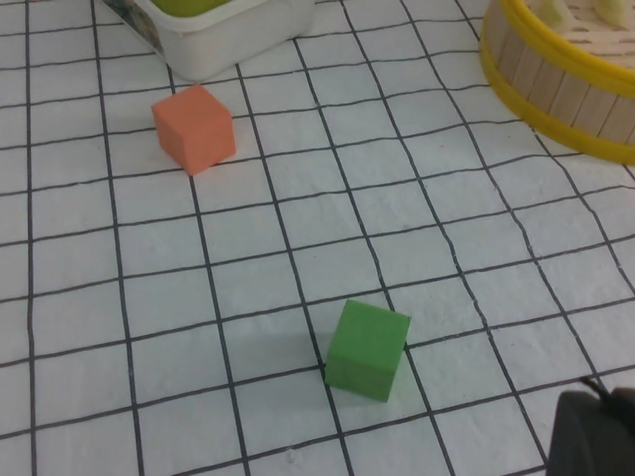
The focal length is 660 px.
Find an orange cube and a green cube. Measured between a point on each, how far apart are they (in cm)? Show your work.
Orange cube: pixel (191, 115), depth ≈ 43.5 cm
Green cube: pixel (368, 343), depth ≈ 34.5 cm
Offset in the image plane ≈ 17.9 cm
Depth offset = 43.5 - 34.5 = 9.0 cm
Total distance = sqrt(offset in the image plane^2 + depth offset^2) = sqrt(17.9^2 + 9.0^2) = 20.0 cm
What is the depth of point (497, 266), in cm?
43.0
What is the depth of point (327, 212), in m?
0.448
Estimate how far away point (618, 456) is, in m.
0.094
